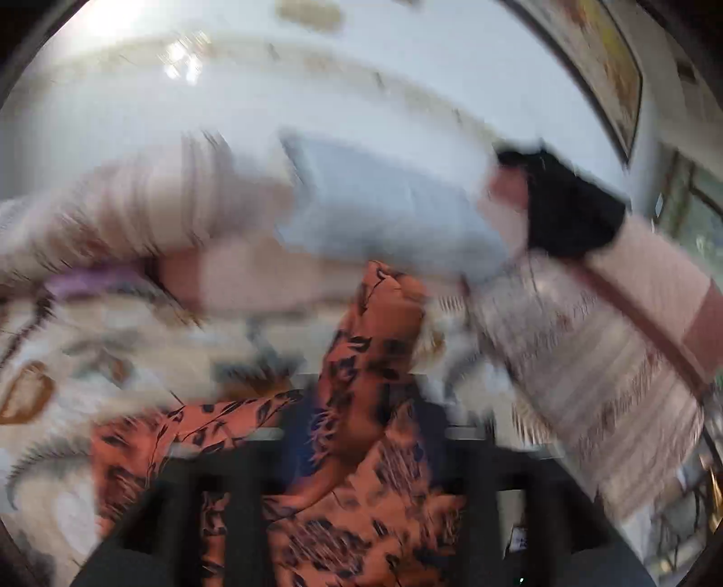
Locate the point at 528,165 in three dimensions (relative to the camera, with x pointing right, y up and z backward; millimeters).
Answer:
(600, 518, -753)

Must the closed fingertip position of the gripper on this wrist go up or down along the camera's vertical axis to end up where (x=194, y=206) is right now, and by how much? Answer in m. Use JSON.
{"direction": "up", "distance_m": 0.171}

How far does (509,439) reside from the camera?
0.45 meters

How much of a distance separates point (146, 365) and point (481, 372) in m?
0.67

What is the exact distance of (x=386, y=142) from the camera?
2.355 ft

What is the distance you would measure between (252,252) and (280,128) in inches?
15.30

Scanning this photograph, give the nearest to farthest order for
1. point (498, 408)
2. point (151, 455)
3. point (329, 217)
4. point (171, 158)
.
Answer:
point (151, 455) → point (171, 158) → point (329, 217) → point (498, 408)

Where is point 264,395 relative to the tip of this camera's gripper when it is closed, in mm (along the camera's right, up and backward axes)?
(-142, -91, -248)

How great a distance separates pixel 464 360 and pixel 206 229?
22.97 inches

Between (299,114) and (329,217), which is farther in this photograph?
(299,114)

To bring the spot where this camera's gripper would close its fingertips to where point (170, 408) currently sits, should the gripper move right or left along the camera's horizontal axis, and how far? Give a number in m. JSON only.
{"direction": "left", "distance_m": 0.258}

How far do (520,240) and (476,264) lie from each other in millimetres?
284

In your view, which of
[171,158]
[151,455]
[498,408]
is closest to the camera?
[151,455]

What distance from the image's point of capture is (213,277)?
46.7 cm

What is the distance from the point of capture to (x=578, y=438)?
1.415 feet

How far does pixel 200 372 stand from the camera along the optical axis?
364mm

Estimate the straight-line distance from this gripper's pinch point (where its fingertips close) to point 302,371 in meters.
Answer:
0.33

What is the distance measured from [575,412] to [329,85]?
102.2 cm

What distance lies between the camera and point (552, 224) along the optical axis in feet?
2.25

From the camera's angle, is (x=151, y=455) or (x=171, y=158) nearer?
(x=151, y=455)

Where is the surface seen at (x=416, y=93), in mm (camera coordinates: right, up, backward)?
(170, 652, -633)

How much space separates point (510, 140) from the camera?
0.82 m

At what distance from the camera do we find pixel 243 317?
1.610 ft

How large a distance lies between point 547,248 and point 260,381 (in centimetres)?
86.3

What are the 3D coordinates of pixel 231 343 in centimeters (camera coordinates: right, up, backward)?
(-22.0, -5.7, -43.3)

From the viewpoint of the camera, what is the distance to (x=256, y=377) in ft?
1.32
